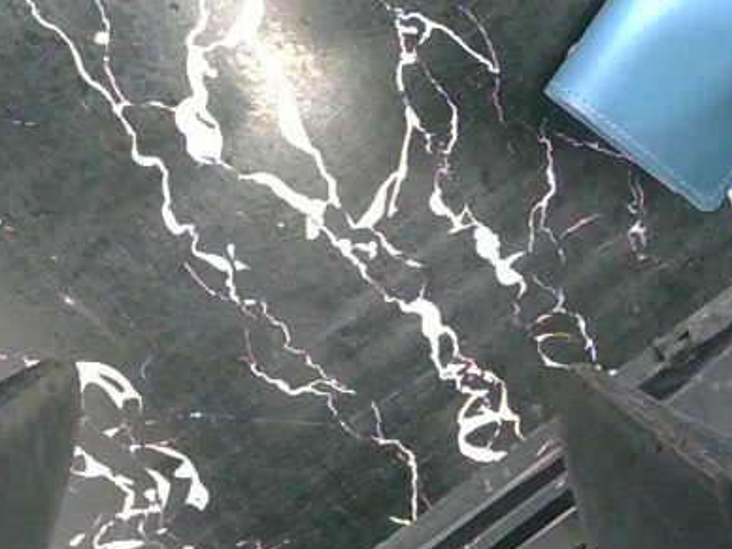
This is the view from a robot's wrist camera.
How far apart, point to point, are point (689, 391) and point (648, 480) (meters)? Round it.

0.28

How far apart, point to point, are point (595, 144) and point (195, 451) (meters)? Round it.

0.18

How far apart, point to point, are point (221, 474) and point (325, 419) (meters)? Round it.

0.04

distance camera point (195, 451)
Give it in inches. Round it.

11

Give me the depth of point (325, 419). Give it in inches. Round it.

12

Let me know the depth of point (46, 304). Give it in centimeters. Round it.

25

